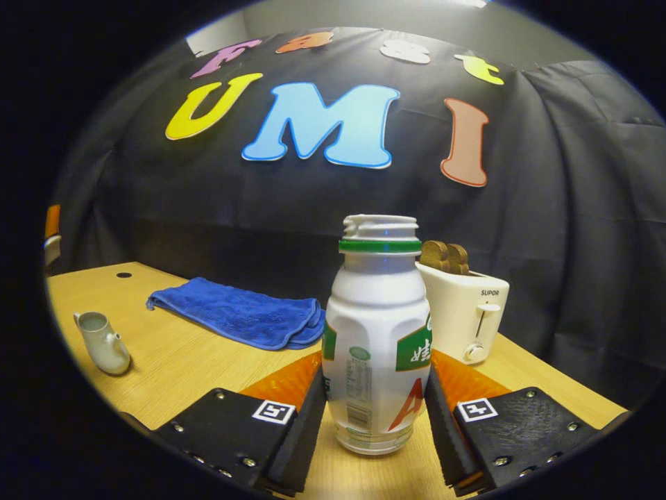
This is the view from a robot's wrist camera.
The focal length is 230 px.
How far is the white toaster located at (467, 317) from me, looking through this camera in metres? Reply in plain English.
Looks like 0.243 metres.
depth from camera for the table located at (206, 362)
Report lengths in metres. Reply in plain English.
The table located at (206, 362) sits about 0.234 metres away.
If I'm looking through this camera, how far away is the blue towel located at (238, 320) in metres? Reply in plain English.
About 0.342 metres from the camera.
